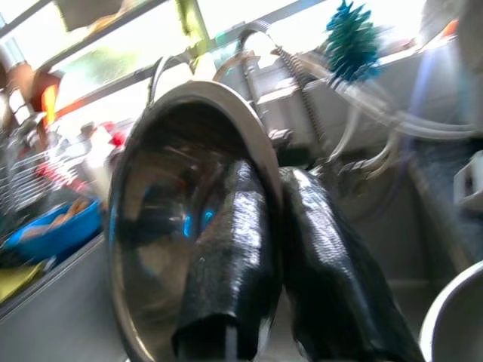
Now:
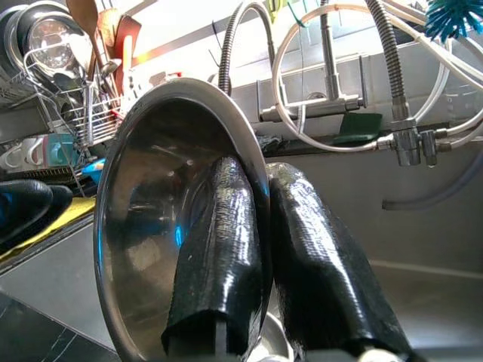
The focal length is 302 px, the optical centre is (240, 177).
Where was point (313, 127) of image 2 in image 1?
hidden
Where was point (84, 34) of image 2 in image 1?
out of view
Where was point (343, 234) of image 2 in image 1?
on the gripper
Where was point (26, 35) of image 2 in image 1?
out of view
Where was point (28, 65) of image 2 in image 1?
out of view
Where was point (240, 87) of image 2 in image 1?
hidden
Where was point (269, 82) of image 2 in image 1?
hidden
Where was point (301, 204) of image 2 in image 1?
on the gripper
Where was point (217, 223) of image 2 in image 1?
on the gripper
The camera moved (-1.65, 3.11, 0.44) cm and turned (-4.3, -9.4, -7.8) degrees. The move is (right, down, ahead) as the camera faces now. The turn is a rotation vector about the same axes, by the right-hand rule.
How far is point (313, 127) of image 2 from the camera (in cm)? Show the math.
Same point in image 1: hidden, so can't triangulate
Estimated depth ≈ 53.7 cm
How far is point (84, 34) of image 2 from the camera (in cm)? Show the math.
Same point in image 1: out of view, so can't triangulate
Estimated depth ≈ 67.2 cm
